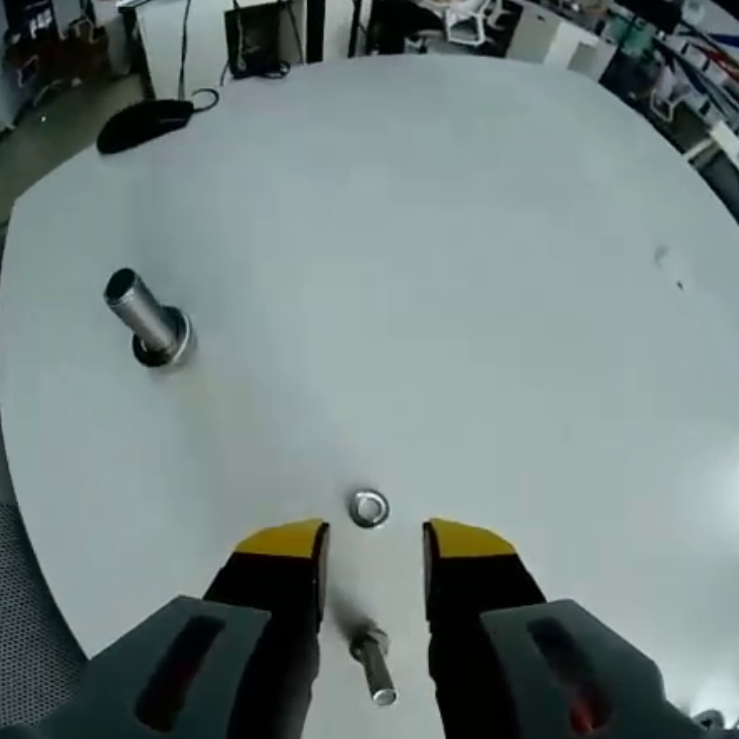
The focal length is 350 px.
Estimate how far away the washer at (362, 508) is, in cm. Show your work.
Real span ≈ 2.0 cm
Edge pixels: (347, 508), (389, 508)
Apparent span = 389 - 347 = 42 px
Depth = focal length * real span / apparent span = 350 * 2.0 / 42 = 16.7 cm
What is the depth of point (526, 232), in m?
0.240
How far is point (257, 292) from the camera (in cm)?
20.0
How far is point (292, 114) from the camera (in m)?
0.276
